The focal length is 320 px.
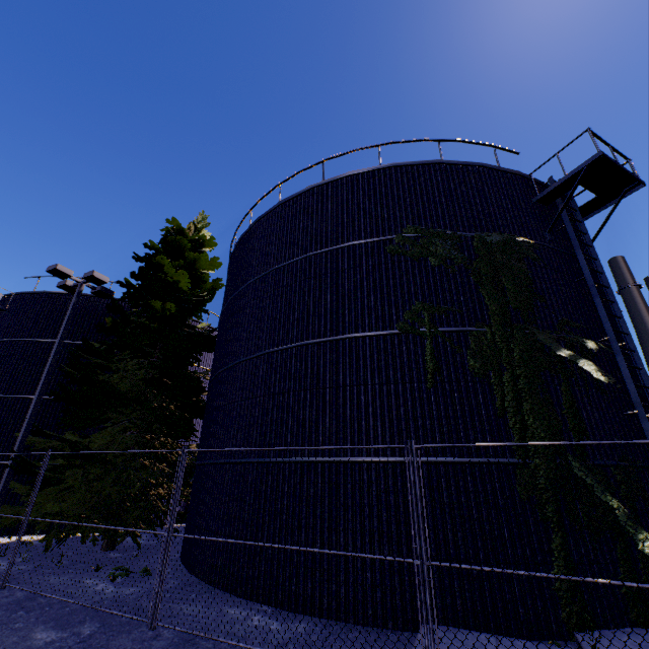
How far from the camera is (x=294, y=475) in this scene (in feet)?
26.1

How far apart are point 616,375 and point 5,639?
46.8 ft

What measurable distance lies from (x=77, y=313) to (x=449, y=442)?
20931 mm

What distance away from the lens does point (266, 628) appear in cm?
609

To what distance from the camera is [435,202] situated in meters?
10.2

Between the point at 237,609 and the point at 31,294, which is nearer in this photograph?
the point at 237,609

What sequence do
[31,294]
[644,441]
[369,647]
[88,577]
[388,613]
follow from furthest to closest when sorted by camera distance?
[31,294] → [88,577] → [388,613] → [369,647] → [644,441]

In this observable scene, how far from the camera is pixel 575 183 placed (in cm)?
977

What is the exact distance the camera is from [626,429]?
7977 mm

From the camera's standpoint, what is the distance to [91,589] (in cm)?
793

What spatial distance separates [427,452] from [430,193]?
25.5 ft

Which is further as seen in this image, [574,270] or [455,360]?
[574,270]

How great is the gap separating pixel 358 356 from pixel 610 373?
677 cm

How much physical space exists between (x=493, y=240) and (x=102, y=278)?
14.5 m

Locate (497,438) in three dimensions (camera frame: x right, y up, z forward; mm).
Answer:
(3834, -2530, 7195)

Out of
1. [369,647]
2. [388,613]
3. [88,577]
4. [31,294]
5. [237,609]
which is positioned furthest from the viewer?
[31,294]

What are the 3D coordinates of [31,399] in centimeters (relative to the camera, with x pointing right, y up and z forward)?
(-1499, -382, 1662)

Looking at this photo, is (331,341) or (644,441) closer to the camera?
(644,441)

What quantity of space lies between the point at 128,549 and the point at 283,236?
1304 cm

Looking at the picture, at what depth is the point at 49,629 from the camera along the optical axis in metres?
5.96

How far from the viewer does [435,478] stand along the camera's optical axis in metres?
6.96

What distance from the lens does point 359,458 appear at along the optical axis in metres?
7.44

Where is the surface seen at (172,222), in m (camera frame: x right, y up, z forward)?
(-8.28, 5.56, 17.72)
